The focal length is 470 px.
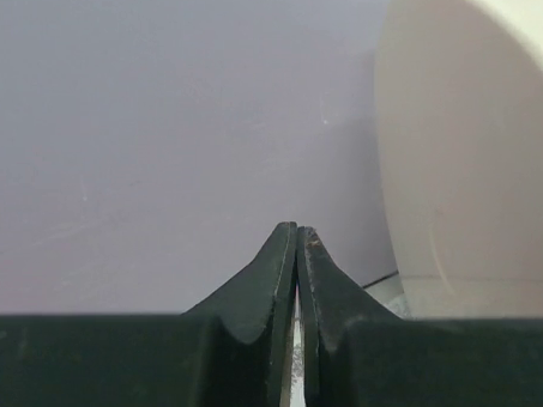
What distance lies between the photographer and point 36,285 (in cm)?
27.1

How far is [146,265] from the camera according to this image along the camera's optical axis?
29.5cm

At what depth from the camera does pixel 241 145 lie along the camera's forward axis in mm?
283

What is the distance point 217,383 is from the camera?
0.116 ft

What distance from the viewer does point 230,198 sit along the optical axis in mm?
297

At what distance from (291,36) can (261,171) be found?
0.085 metres

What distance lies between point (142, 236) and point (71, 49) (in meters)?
0.113

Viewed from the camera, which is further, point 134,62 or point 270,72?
point 270,72

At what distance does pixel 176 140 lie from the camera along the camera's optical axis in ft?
0.863

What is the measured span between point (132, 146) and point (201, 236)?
7.6 cm

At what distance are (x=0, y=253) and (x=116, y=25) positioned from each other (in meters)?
0.133

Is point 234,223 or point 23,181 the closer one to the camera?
point 23,181

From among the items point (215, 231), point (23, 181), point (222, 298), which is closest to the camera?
point (222, 298)

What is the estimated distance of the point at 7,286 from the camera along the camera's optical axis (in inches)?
10.40

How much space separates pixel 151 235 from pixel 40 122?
0.090 metres

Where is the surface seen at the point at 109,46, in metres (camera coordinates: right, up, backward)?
(-0.077, 0.075, -0.224)

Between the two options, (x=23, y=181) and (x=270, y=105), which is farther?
(x=270, y=105)

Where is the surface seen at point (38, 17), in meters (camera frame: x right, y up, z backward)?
(-0.103, 0.083, -0.209)

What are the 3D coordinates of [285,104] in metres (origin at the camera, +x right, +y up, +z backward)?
(0.009, 0.060, -0.281)

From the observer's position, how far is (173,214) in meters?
0.285

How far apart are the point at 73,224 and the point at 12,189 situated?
3.6cm

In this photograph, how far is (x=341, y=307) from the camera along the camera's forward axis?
83 millimetres

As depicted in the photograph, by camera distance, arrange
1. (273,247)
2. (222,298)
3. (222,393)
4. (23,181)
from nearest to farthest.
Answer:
(222,393)
(222,298)
(273,247)
(23,181)
